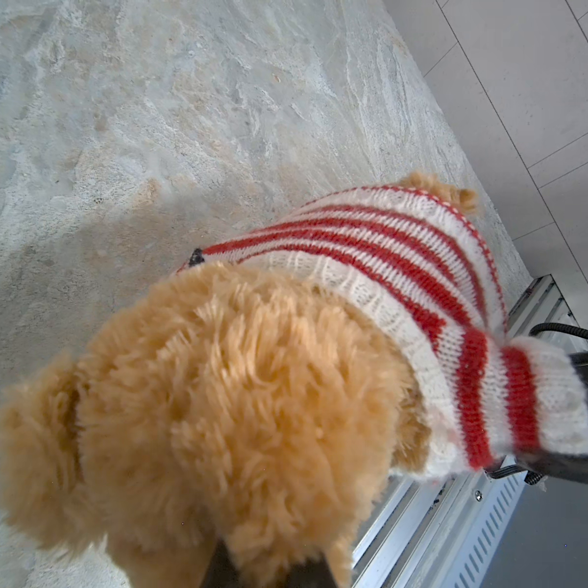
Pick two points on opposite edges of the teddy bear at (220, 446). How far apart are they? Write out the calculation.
True size ≈ 18.4 cm
Endpoints: (39, 546), (501, 292)
Size in the image = sqrt((501 - 39)^2 + (546 - 292)^2) = 527 px
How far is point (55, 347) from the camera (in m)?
0.215
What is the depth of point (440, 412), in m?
0.116
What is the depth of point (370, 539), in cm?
28.8
